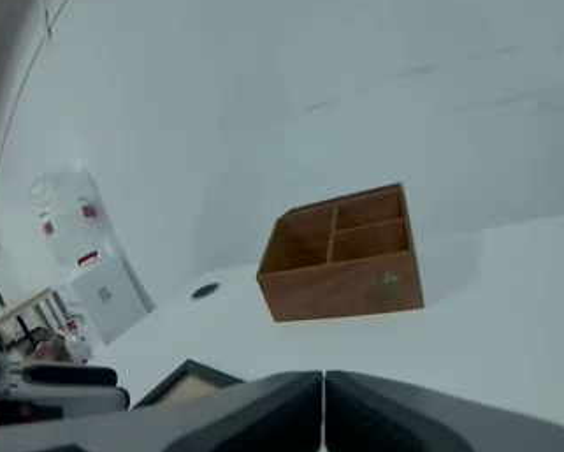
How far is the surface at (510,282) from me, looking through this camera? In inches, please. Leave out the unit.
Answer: 9.5
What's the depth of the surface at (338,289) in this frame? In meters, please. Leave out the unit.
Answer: 0.291
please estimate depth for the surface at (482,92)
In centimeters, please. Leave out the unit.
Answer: 44.6
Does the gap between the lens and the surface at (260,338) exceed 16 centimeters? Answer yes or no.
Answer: yes
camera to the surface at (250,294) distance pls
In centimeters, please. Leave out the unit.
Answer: 47.2
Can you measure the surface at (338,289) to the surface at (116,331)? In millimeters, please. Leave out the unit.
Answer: 1261
